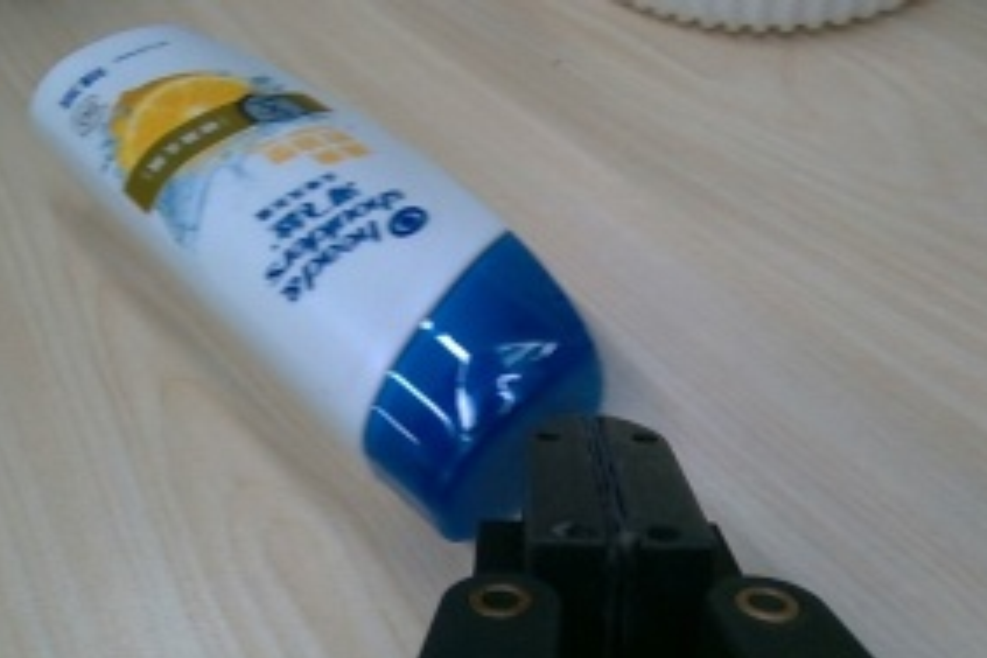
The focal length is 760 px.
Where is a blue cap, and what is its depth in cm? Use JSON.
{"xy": [495, 369], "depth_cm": 13.0}
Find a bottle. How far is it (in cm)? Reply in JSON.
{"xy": [386, 299], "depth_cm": 13.6}
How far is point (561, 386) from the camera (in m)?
0.134
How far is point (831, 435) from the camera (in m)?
0.147
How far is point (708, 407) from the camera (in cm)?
15.5
